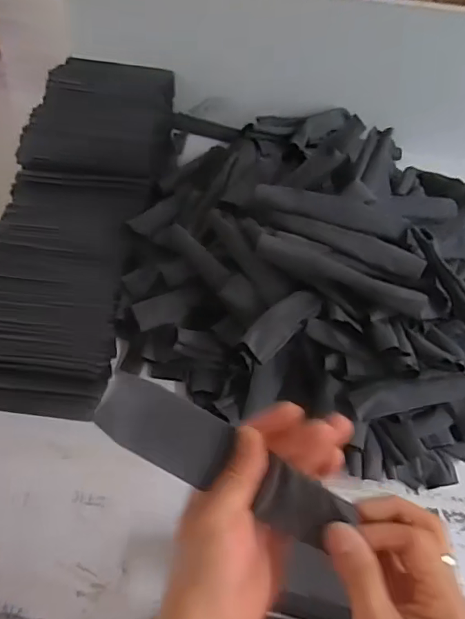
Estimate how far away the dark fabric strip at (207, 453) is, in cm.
31.3
